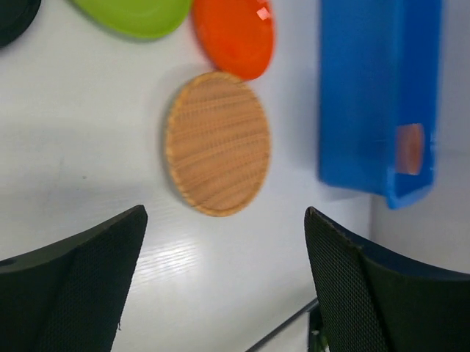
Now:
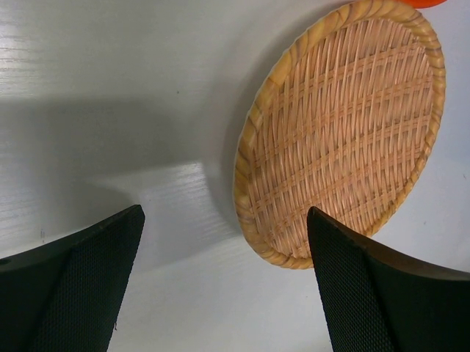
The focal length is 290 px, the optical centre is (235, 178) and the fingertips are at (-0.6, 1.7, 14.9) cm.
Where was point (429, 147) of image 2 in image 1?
[269, 150]
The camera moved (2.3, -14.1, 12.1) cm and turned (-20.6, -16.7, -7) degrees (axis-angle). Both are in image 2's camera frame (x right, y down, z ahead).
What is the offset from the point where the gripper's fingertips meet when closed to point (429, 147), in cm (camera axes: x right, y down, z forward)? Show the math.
In image 1: (269, 150)
Lens distortion: small
With the camera's turn undone = (269, 150) rotated by (20.6, 16.7, 7) degrees = (382, 39)
Parallax in y = 39 - 147 = -108 px
Pixels from centre = 39 - 178 = -139 px
Depth = (focal length · move down - pixels from centre · move ahead) / parallax = (290 · (-14.1) - (-139) · 12.1) / (-108) = (-4089 - (-1681.9)) / (-108) = -2407.1 / (-108) = 22.3 cm
Right of the camera ≈ 15.2 cm
Down from the camera ≈ -2.5 cm
From the fingertips = (right, down, depth) - fingertips = (15.2, -2.5, 22.3) - (-0.6, 1.7, 14.9) = (15.8, -4.2, 7.4) cm
Would closing now pinch that exact spot? no
